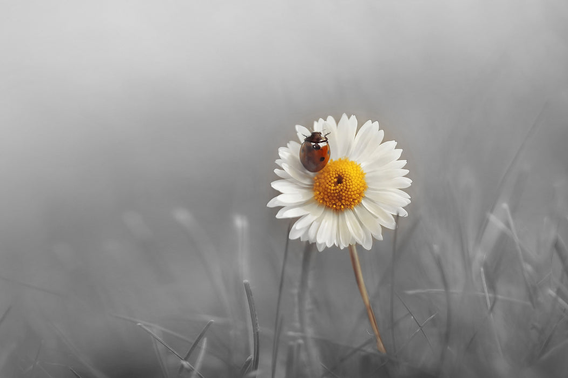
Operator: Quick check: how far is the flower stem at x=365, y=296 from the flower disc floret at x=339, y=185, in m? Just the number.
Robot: 0.018
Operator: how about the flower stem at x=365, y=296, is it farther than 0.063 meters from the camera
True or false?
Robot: True.
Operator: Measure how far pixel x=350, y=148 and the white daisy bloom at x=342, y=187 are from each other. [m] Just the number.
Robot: 0.010
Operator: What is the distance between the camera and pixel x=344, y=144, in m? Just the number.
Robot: 0.106
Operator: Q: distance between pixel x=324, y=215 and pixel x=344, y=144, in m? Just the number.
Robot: 0.014
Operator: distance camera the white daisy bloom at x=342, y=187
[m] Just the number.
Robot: 0.100
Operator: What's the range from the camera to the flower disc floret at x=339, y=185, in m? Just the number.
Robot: 0.100
